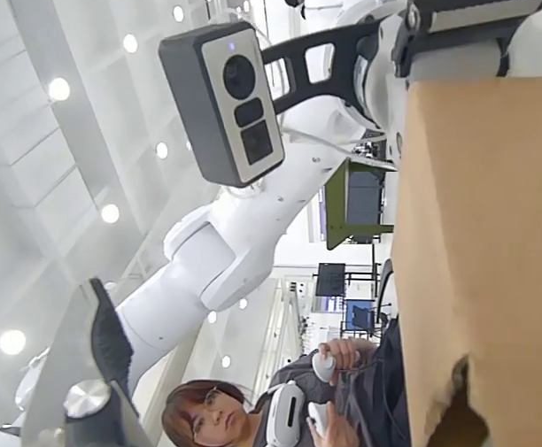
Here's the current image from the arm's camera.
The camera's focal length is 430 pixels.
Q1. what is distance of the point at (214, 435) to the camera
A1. That's 41.1 inches.

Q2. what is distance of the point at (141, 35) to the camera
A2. That's 236.5 inches.

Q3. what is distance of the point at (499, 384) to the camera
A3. That's 2.4 inches.

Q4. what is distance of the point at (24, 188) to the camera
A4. That's 188.3 inches.

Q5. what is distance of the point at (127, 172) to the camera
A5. That's 232.5 inches.

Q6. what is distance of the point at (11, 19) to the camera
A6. That's 182.0 inches.

